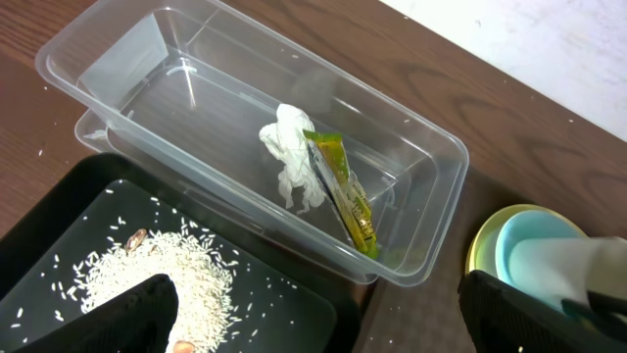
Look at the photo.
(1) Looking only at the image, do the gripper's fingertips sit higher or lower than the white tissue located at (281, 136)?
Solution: In the image, the gripper's fingertips appear lower than the white tissue located at (281, 136).
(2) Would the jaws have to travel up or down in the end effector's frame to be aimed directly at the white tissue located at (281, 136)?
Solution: In the gripper's own frame, pointing straight at the white tissue located at (281, 136) requires the gripper to move down.
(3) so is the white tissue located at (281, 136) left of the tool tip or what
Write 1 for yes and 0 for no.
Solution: 1
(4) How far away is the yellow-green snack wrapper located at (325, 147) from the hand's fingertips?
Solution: Approximately 22.4 cm.
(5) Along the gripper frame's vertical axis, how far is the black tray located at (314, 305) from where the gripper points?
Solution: The TCP, moving up or down in the tool frame to center on the black tray located at (314, 305), needs to go 16.6 cm down.
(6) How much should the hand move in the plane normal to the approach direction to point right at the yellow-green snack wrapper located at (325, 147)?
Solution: The alignment correction needed for the yellow-green snack wrapper located at (325, 147) in the gripper's own frame is 1.0 cm right and 3.9 cm down.
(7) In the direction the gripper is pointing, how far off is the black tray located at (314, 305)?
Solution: The black tray located at (314, 305) is 14.3 cm ahead.
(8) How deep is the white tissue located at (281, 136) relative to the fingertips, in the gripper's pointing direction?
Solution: 22.6 cm along the approach axis.
